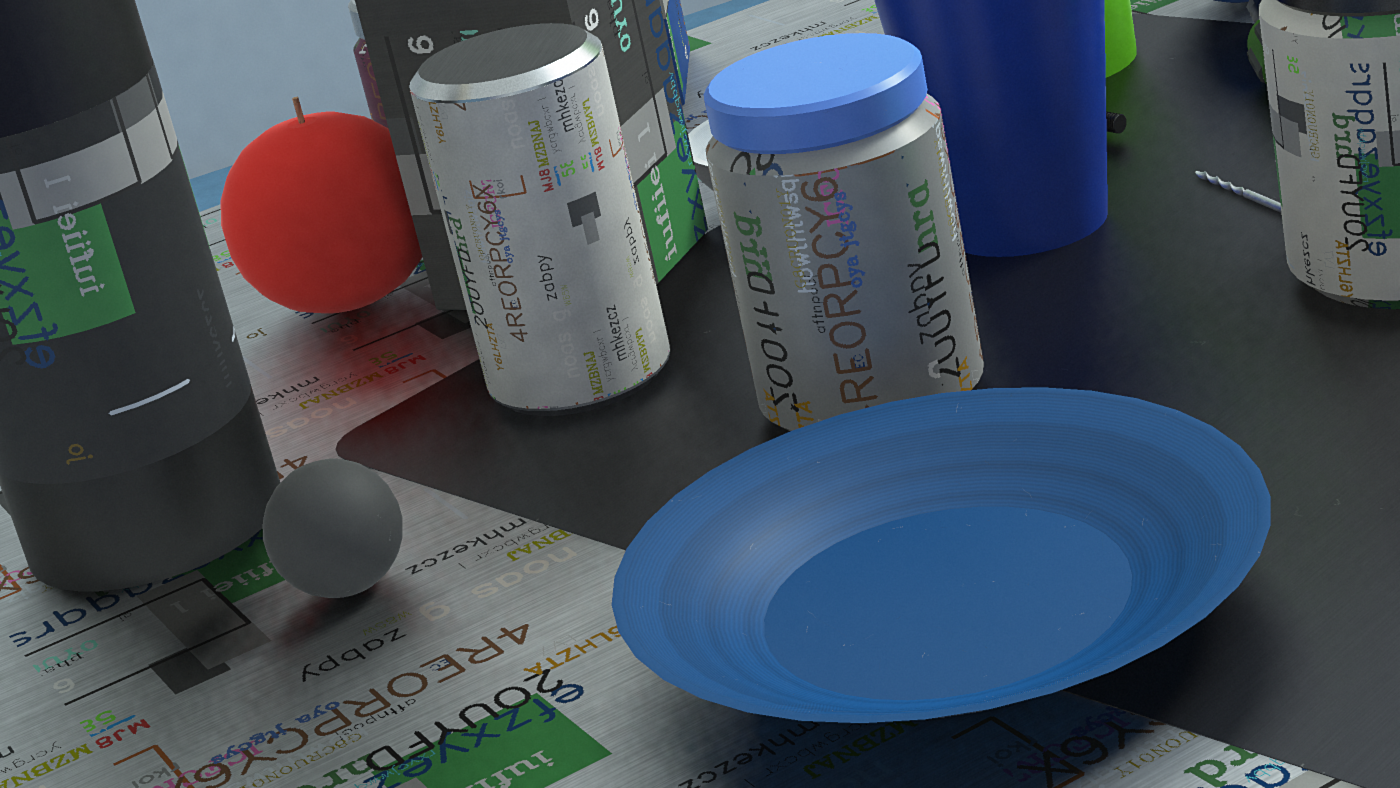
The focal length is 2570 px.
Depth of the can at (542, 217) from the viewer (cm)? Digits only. 85.0
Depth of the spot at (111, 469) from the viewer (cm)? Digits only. 81.4
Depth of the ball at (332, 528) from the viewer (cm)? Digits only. 77.0
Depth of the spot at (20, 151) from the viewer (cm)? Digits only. 77.0
